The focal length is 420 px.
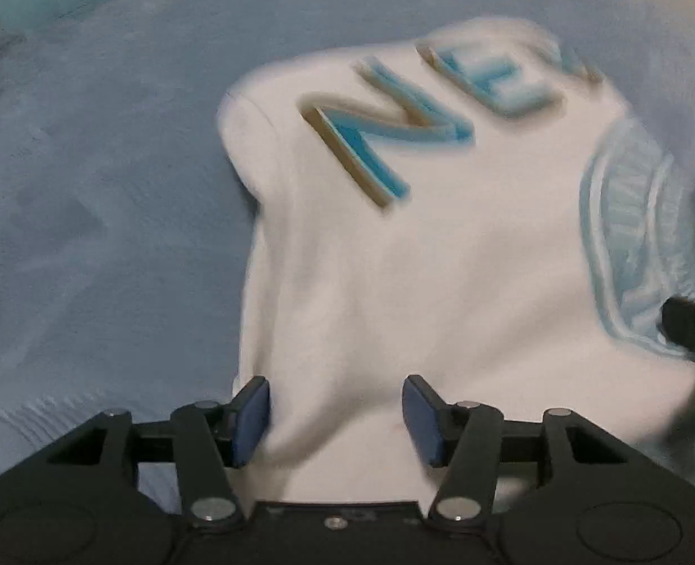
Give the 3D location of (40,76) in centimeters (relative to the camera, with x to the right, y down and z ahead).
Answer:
(-53.7, -36.5, 51.8)

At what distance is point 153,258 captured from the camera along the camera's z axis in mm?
219

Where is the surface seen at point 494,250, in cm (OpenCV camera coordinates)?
(6.2, -1.3, 16.9)

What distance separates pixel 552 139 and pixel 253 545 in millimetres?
232

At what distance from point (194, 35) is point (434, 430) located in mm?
531

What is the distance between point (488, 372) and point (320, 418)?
61 millimetres

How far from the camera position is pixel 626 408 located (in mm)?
125

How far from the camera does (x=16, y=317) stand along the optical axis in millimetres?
205

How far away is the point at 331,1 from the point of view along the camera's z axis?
42.6cm

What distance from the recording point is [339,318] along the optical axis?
153 mm

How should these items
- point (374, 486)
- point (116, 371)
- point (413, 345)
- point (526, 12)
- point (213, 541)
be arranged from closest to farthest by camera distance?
point (213, 541) → point (374, 486) → point (413, 345) → point (116, 371) → point (526, 12)

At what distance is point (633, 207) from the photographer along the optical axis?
0.552ft

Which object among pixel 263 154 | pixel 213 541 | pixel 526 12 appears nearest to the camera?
pixel 213 541

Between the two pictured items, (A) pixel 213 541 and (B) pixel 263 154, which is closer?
(A) pixel 213 541

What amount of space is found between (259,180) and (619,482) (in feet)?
0.638

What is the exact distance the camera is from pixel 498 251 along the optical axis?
6.63 inches

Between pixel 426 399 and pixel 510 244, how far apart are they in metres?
0.087

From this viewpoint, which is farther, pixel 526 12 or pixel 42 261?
pixel 526 12

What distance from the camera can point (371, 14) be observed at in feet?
1.227

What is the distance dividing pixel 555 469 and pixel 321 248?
0.133 metres

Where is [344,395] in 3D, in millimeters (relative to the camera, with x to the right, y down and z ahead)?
(-1, 37, 135)

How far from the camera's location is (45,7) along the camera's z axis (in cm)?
125.8

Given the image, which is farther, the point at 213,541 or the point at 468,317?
the point at 468,317
